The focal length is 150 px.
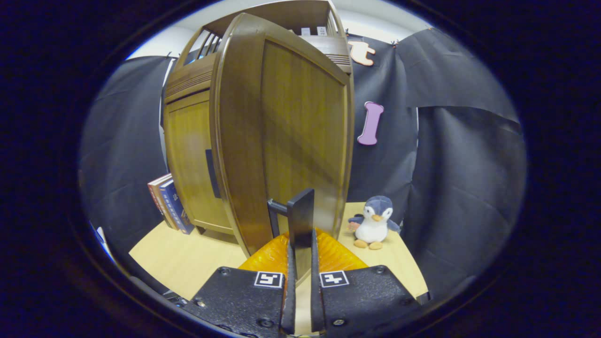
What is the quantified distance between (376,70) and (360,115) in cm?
44.0

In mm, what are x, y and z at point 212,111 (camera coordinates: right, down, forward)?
(-64, -49, 85)

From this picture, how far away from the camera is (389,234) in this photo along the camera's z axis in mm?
533

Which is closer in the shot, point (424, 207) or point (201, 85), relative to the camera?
point (201, 85)

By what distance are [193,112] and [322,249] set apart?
479 mm

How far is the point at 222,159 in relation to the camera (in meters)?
0.095

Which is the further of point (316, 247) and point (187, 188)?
point (187, 188)

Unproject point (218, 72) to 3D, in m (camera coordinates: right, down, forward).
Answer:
(-0.061, -0.083, 0.073)

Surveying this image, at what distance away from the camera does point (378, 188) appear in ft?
3.201

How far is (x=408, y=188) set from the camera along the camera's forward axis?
3.008 ft

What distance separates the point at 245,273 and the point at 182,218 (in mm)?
686

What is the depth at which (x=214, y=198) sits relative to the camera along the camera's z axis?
0.416 meters

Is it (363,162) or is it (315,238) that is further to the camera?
(363,162)

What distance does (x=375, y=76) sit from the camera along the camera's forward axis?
728 mm

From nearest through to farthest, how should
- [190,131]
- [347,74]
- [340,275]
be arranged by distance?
[340,275] → [347,74] → [190,131]

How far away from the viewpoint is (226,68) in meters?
0.075

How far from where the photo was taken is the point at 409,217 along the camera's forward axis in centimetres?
86.3

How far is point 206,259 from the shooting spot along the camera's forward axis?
39.5 cm

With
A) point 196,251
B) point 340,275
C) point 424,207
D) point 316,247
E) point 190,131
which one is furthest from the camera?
point 424,207

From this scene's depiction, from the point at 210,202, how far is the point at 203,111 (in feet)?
1.054

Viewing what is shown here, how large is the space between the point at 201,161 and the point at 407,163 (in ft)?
3.833

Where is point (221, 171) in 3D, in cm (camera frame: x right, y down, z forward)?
(-5.8, -0.1, 9.6)

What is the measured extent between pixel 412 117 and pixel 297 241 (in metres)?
1.153
